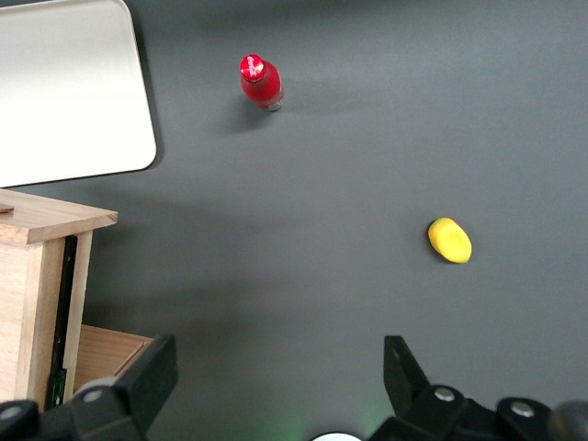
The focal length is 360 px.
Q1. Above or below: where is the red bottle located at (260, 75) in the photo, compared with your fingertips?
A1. above

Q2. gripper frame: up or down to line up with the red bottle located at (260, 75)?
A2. up

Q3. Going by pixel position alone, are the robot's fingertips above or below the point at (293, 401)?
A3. above

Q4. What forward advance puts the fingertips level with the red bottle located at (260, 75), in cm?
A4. 26.8cm

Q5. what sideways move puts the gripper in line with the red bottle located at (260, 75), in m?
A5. left 0.034m

